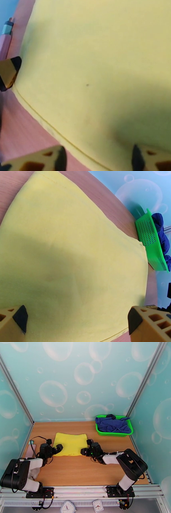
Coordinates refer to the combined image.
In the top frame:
(1) gripper-frame offset to the trousers at (127, 47)?
Options: right: 0.8 inches, up: 1.4 inches and forward: 3.0 inches | left: 0.8 inches, up: 1.4 inches and forward: 3.0 inches | right: 0.8 inches, down: 1.4 inches and forward: 3.0 inches | left: 0.8 inches, down: 1.4 inches and forward: 3.0 inches
Solution: right: 0.8 inches, up: 1.4 inches and forward: 3.0 inches
